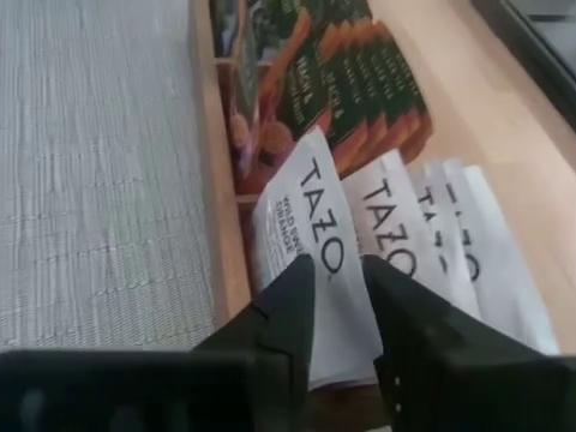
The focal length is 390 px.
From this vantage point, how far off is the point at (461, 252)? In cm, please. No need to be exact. Maybe 11 centimetres.
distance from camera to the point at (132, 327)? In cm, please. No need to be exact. The depth is 15 centimetres.
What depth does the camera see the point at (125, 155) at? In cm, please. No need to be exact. Looks like 20 centimetres.
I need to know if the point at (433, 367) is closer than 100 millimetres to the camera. Yes
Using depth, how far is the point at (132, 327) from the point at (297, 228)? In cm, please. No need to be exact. Just about 8 centimetres.
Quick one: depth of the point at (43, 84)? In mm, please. The depth is 208 millimetres.
